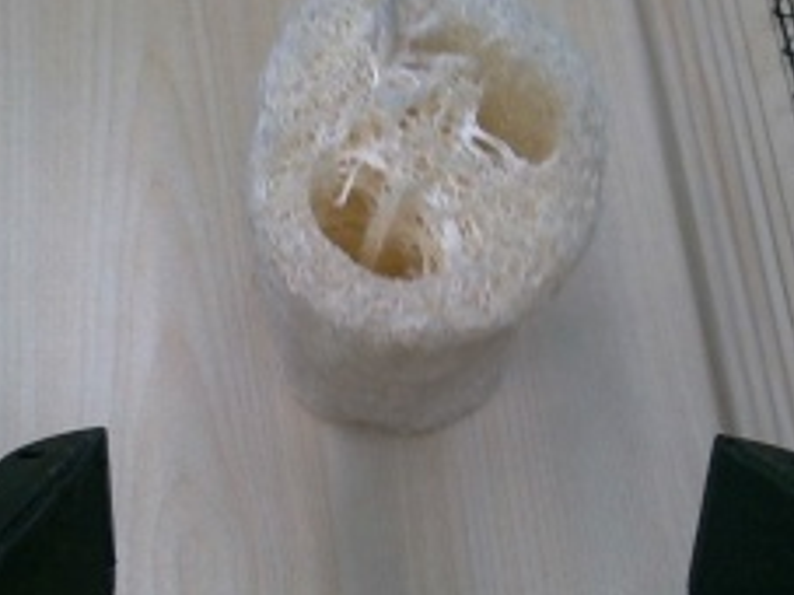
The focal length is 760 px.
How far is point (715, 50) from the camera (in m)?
0.21
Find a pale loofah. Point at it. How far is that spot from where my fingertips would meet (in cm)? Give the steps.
Where the fingertips would meet: pixel (387, 457), depth ≈ 11.2 cm
Pale loofah: pixel (428, 145), depth ≈ 12.0 cm
Forward = object depth - fingertip depth = 12.0 - 11.2 = 0.8 cm
Right of the fingertips ≈ 0.7 cm
Down from the fingertips ≈ -4.9 cm
Total distance = √(forward² + right² + down²) = √(0.8² + 0.7² + (-4.9)²) = 5.0 cm
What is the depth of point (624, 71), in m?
0.21
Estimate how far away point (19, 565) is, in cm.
7.2
